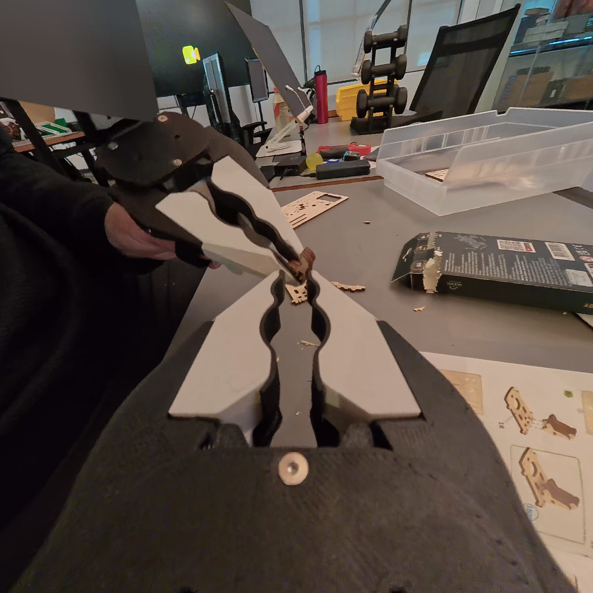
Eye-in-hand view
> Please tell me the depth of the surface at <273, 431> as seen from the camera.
0.182 m
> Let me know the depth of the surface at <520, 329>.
0.224 m
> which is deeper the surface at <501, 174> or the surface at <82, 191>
the surface at <501, 174>
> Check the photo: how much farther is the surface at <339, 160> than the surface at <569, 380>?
0.592 m
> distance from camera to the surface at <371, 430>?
0.062 m
